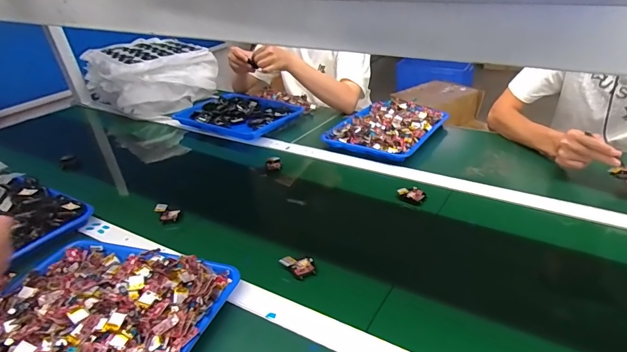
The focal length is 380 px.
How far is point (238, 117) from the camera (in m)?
1.13
